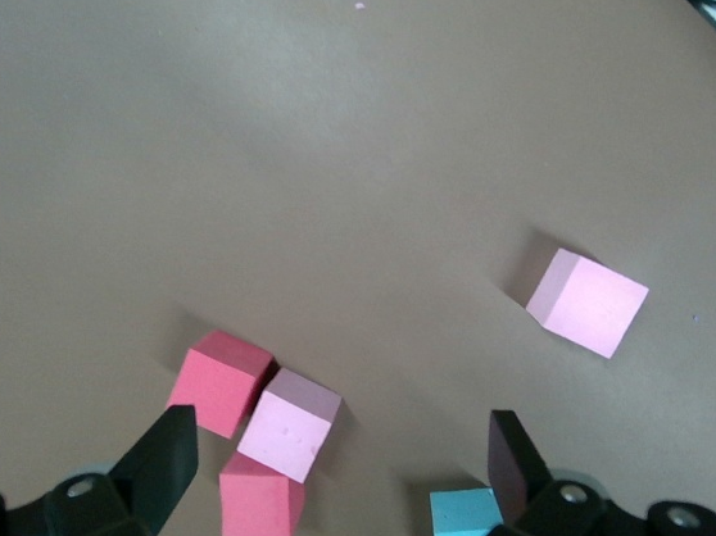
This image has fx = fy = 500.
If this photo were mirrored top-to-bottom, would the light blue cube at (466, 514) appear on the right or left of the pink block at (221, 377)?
Right.
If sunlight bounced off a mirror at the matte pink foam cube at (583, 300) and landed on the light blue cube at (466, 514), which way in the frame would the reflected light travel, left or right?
Left.
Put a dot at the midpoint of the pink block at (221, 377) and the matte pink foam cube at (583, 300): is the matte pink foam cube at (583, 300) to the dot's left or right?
Right.
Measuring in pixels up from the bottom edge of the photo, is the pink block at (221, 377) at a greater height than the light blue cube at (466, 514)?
Yes.
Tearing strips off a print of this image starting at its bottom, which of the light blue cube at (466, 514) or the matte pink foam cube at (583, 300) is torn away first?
The light blue cube.
